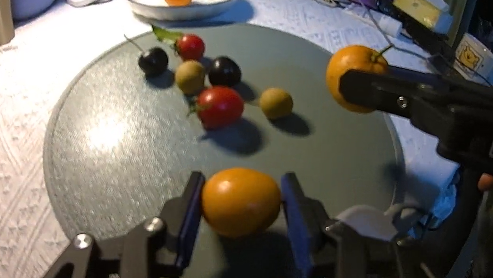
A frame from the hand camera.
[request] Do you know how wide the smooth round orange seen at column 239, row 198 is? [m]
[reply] 0.035 metres
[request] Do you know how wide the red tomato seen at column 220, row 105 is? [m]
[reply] 0.033 metres
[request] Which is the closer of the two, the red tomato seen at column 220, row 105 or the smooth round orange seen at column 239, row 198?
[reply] The smooth round orange
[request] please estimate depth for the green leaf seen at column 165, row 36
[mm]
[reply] 256 millimetres
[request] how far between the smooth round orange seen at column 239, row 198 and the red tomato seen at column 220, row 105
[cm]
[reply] 7.8 centimetres
